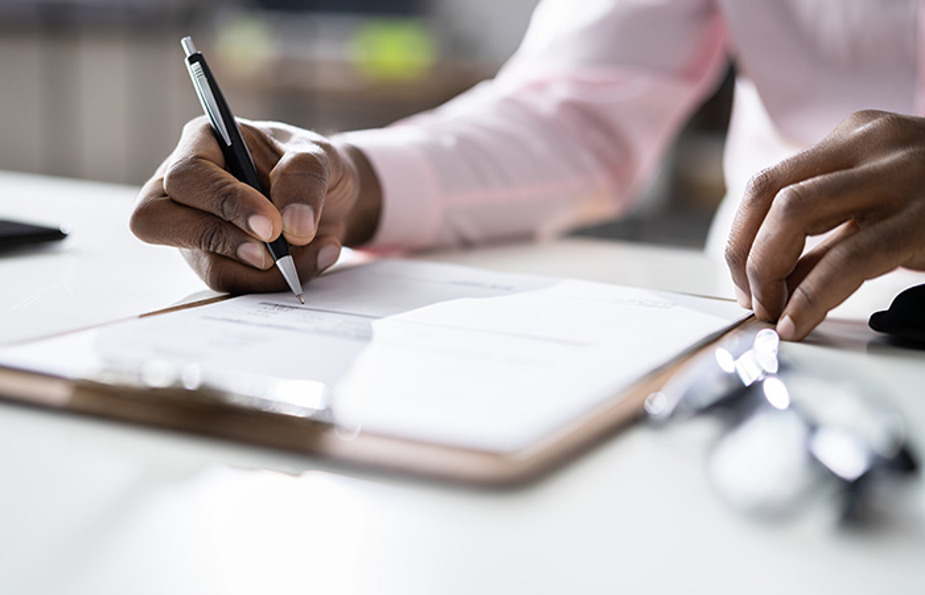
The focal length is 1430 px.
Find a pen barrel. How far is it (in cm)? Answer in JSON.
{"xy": [226, 132], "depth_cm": 64.6}
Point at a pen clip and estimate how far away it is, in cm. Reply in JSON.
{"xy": [208, 99], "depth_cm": 65.0}
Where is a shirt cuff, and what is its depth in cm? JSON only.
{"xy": [401, 187], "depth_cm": 78.8}
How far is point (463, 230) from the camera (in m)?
0.836
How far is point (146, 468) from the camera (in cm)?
45.1
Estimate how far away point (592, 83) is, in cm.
93.8
